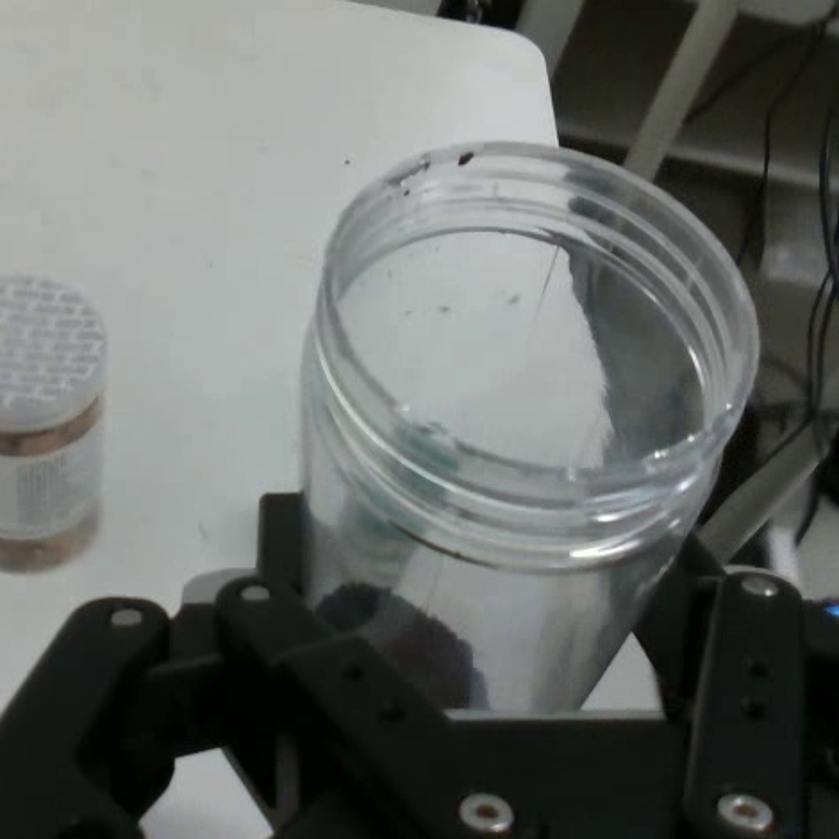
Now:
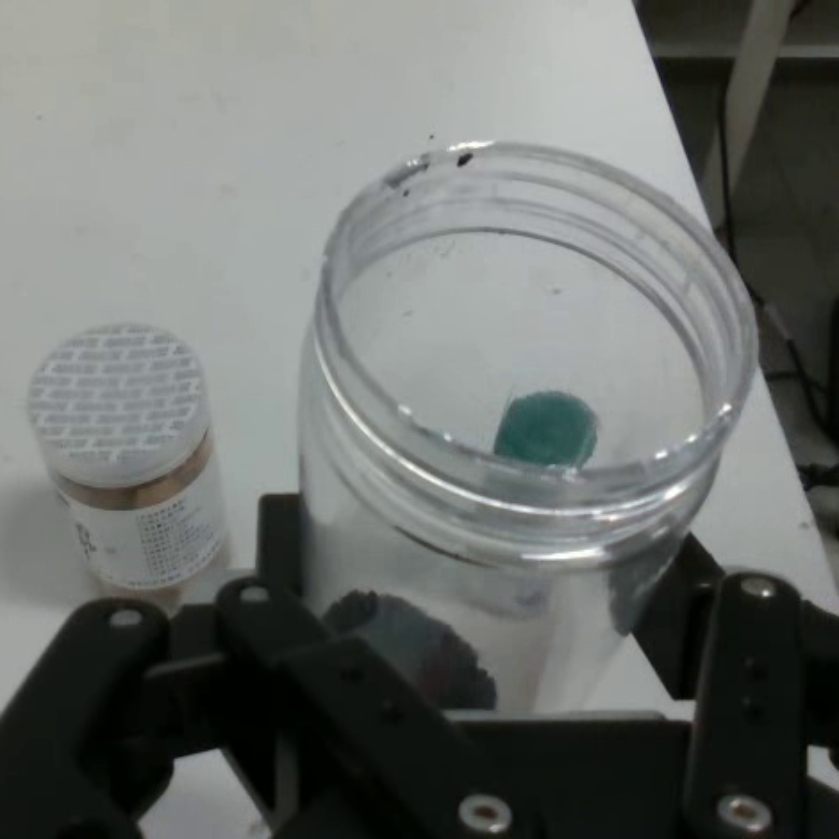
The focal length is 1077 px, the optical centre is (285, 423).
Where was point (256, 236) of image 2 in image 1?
[168, 222]
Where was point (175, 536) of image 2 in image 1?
[51, 490]
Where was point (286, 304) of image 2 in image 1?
[187, 291]
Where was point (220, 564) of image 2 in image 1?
[91, 525]
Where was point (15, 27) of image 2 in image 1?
out of view
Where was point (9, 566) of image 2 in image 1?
out of view
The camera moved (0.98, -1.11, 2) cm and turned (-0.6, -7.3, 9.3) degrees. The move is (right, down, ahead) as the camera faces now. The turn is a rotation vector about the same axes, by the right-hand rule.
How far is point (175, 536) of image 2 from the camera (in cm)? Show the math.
Same point in image 1: (51, 490)
Lens distortion: small
Without the rotation = (51, 490) rotated by (0.6, 7.3, -9.3) degrees = (204, 503)
Parallax in y = 503 - 536 = -33 px
Pixels from centre = 503 - 423 = 80 px
Depth = (focal length · move down - pixels from centre · move ahead) / parallax = (1077 · (-1.11) - 80 · 2) / (-33) = (-1195.47 - 160) / (-33) = -1355.47 / (-33) = 41.1 cm
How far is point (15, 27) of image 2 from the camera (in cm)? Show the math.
Same point in image 1: out of view, so can't triangulate
Depth by eye ≈ 72.5 cm
